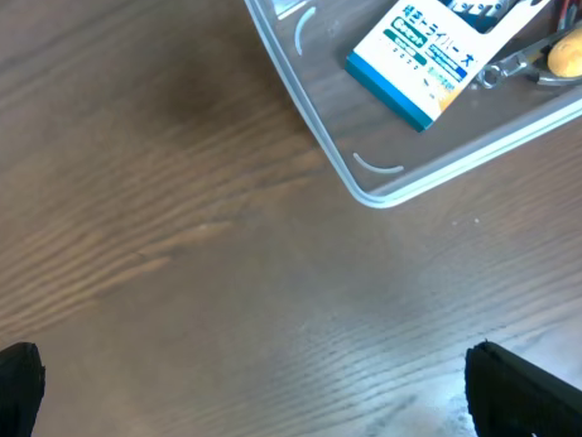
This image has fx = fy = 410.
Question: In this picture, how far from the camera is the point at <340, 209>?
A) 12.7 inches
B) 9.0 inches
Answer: A)

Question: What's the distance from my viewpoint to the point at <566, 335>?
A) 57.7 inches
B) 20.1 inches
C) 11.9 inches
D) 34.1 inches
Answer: C)

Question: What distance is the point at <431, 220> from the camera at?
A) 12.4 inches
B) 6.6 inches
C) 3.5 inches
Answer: A)

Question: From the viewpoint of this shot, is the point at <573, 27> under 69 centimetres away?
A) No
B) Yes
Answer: B)

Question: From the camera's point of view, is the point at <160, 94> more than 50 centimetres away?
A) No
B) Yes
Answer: A)

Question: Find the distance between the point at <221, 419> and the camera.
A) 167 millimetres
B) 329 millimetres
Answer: B)

